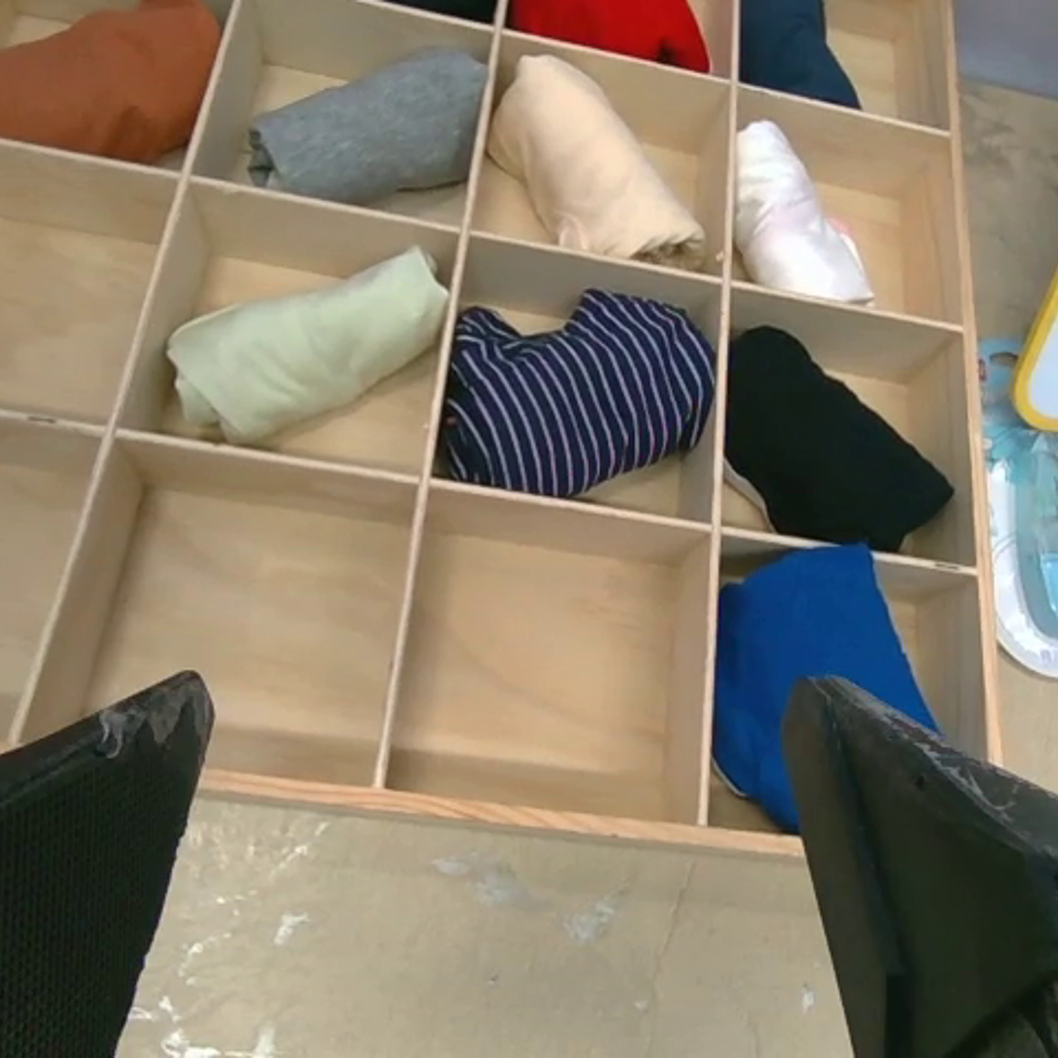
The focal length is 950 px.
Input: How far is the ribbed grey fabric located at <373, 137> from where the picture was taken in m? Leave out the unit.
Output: 0.385
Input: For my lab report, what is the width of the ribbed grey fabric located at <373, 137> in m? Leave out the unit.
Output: 0.047
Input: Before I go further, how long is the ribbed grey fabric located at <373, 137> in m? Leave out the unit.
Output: 0.098
